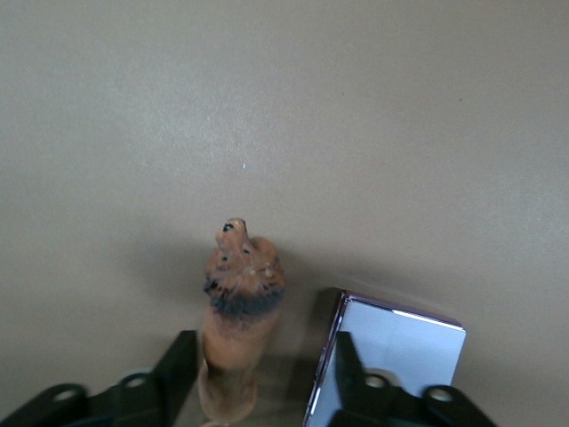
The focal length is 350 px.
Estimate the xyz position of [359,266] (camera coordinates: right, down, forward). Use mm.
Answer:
(41, 28, 196)

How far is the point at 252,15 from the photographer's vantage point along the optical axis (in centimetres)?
18.5

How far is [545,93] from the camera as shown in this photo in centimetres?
19.6

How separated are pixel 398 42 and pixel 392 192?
83mm

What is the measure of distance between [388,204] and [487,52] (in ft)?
0.337

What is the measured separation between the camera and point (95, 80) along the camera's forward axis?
0.182 m

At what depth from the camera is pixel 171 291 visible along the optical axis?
0.628 feet

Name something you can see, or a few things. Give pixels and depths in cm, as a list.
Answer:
- lion statue (239, 303): 12.6 cm
- phone (404, 351): 18.0 cm

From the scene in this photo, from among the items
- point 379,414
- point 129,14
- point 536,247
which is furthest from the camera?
point 536,247

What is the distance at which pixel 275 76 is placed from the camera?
7.38 inches

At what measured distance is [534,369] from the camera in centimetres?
20.6

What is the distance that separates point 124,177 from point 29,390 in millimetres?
129

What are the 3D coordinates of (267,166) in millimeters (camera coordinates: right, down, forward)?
(-11, -28, 190)

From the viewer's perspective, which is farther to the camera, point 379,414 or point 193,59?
point 193,59

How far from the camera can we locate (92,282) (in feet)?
0.618

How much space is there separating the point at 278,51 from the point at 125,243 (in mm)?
134

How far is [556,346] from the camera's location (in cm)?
20.6

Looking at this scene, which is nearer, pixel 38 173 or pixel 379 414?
pixel 379 414
